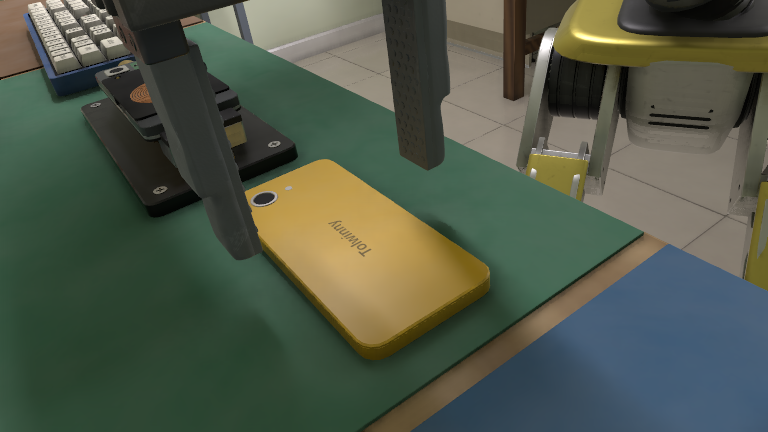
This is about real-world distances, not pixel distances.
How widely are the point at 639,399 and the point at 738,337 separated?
1.66 inches

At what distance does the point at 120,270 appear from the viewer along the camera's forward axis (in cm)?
24.1

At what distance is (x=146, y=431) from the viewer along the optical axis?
0.563 ft

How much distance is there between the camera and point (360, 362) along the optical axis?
18.3 cm

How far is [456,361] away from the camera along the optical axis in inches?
7.06

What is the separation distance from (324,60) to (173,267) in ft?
9.005

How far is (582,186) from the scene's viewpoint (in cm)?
64.0

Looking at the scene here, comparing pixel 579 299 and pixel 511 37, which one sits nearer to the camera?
pixel 579 299

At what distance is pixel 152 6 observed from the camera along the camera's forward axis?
0.132m

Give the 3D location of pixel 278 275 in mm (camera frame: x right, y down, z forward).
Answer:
(-43, 24, 225)

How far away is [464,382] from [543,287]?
0.164 feet

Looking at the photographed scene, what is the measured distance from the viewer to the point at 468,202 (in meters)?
0.251

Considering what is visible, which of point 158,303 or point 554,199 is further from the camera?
point 554,199

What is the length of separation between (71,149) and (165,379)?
228 millimetres

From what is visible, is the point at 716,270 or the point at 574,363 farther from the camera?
the point at 716,270

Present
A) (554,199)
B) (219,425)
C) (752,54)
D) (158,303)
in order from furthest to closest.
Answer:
(752,54) > (554,199) > (158,303) > (219,425)

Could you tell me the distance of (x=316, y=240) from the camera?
23.0 cm

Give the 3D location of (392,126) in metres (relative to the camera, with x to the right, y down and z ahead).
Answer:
(0.005, -0.052, 0.323)

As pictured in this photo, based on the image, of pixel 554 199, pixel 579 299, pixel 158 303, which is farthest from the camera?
pixel 554 199

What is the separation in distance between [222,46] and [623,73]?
1.508 feet

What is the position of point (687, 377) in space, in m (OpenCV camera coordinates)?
(0.090, 0.048, 0.164)

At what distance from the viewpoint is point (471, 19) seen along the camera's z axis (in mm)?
2516
